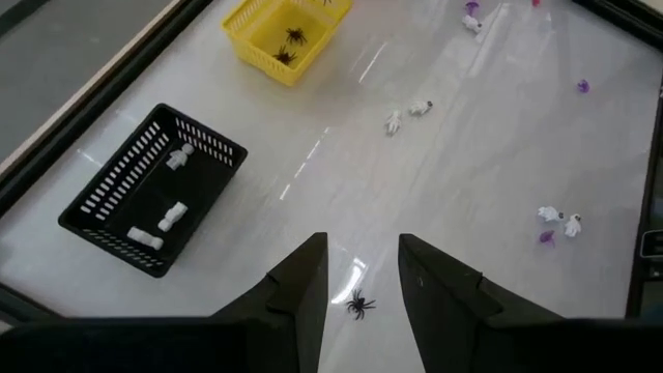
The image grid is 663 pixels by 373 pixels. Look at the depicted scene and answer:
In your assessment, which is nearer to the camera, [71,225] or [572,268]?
[71,225]

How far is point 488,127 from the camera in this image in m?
0.500

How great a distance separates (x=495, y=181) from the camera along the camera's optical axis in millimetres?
473

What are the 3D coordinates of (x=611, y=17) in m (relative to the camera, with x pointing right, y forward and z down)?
(0.522, 0.625, -0.325)

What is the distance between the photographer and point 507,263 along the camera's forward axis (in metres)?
0.439

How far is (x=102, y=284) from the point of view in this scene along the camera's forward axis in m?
0.347

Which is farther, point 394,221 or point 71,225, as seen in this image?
point 394,221

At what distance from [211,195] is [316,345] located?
1.114 ft

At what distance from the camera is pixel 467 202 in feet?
1.494

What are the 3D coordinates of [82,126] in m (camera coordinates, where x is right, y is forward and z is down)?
(-0.295, 0.388, -0.073)

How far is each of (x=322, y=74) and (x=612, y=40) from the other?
0.560 metres

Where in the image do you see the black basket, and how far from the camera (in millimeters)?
(155, 192), 378 millimeters

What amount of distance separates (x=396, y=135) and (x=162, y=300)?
0.350 metres

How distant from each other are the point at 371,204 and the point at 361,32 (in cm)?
27.2

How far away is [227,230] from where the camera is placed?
0.387 metres

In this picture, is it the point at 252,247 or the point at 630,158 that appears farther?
the point at 630,158

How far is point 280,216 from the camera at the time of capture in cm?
40.3

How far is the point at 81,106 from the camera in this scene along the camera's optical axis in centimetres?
39.0
